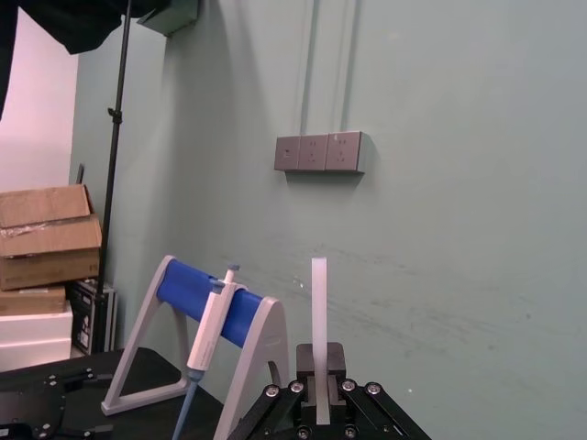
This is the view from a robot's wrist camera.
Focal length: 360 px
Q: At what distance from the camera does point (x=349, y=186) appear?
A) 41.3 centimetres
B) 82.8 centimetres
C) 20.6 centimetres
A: B
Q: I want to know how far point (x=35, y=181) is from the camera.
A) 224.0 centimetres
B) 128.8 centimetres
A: A
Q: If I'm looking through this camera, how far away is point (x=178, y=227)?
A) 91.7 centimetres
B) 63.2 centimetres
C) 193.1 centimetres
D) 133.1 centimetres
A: D
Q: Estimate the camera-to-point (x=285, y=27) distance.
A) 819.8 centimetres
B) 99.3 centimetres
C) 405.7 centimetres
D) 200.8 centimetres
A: B
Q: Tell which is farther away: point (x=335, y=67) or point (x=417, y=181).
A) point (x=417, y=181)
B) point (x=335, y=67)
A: B
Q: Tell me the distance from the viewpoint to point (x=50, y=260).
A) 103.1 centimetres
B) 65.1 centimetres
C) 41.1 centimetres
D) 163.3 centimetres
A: D
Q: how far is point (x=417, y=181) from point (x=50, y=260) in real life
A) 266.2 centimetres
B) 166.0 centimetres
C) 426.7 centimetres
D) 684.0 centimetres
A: B
